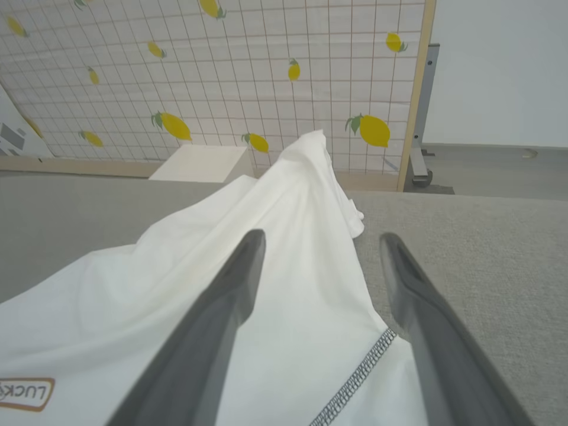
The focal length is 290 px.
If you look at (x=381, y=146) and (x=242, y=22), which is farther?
(x=381, y=146)

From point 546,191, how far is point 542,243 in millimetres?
806

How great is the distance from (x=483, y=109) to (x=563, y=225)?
698 mm

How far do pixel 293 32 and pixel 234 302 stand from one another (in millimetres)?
717

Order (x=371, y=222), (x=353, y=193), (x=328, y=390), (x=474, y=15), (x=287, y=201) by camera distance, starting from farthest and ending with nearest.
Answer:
1. (x=474, y=15)
2. (x=353, y=193)
3. (x=371, y=222)
4. (x=287, y=201)
5. (x=328, y=390)

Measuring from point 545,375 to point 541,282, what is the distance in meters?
0.079

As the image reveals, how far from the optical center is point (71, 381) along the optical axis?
198 mm

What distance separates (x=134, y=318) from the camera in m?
0.213

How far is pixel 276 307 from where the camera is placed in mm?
204

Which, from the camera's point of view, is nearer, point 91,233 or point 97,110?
point 91,233

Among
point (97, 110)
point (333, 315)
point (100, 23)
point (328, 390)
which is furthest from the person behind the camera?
point (97, 110)

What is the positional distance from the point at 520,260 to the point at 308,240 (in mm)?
181

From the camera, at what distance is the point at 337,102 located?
727 millimetres

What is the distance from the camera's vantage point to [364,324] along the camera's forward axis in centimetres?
19.0

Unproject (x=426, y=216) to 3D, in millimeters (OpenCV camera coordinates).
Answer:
(146, 4, 285)

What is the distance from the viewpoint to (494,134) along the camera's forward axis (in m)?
0.829

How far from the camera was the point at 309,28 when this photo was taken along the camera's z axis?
63.7 centimetres

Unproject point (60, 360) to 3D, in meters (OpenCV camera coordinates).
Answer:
(-0.150, 0.100, 0.205)

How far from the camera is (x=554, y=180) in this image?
0.839 m

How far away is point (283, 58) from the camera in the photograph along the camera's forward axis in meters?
0.693

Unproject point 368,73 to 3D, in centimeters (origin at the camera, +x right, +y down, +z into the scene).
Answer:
(19.9, -32.6, 66.1)

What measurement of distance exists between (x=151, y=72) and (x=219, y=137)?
0.241 m

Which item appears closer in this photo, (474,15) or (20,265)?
(20,265)
